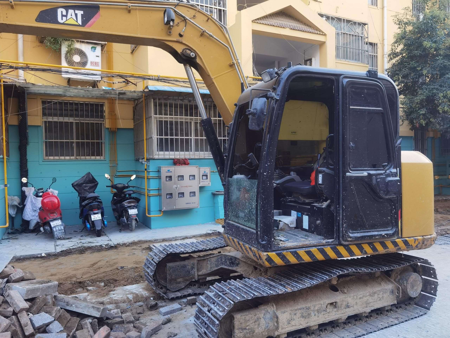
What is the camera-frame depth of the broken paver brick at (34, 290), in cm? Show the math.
Opposite edges: (4, 293), (57, 285)
Actual span across the view ≈ 54.6 cm
Apparent span = √((57 − 4)² + (293 − 285)²) = 54 px
Focal length ≈ 350 px
Depth = focal length × actual span / apparent span = 350 × 54.6 / 54 = 353.9 cm
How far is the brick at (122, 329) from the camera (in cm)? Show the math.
Opposite edges: (112, 329), (133, 329)
Actual span across the view ≈ 20.5 cm
Apparent span = 133 − 112 = 21 px
Depth = focal length × actual span / apparent span = 350 × 20.5 / 21 = 341.7 cm
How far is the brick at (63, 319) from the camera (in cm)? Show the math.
Opposite edges: (66, 312), (59, 323)
Actual span across the view ≈ 11.9 cm
Apparent span = √((66 − 59)² + (323 − 312)²) = 13 px
Depth = focal length × actual span / apparent span = 350 × 11.9 / 13 = 320.4 cm
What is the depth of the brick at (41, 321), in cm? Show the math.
Opposite edges: (32, 325), (53, 317)
Actual span across the view ≈ 20.2 cm
Apparent span = √((53 − 32)² + (325 − 317)²) = 22 px
Depth = focal length × actual span / apparent span = 350 × 20.2 / 22 = 321.4 cm
